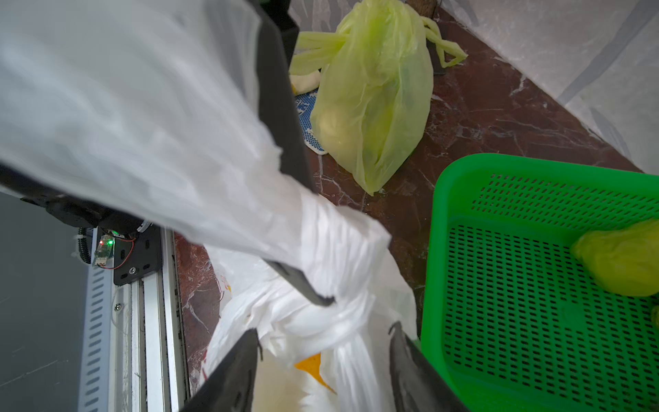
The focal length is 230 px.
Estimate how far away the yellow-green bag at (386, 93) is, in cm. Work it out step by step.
Real span ~ 16.8 cm
Edges: (325, 33), (423, 129)
Apparent span = sqrt((423 - 325)**2 + (129 - 33)**2) = 137 px
Distance = focal length * real span / apparent span = 230 * 16.8 / 137 = 28.2 cm
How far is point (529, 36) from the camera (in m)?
0.45
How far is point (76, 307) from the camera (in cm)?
35.3
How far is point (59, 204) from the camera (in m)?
0.27
